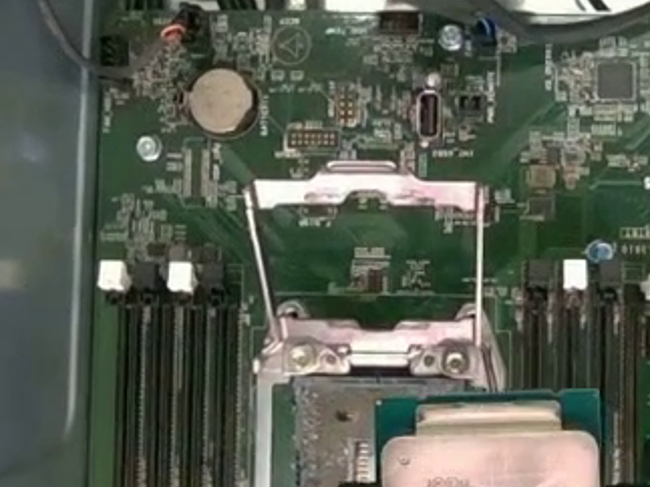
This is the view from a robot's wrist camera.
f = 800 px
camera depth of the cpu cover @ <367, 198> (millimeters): 248
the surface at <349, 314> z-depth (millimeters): 249
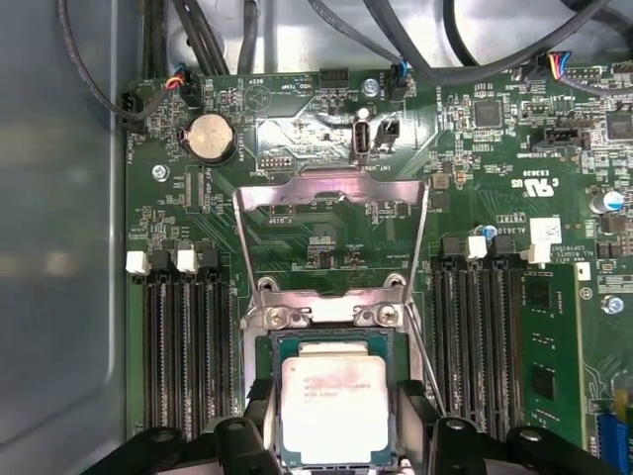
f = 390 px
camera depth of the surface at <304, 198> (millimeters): 170
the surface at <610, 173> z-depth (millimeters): 170
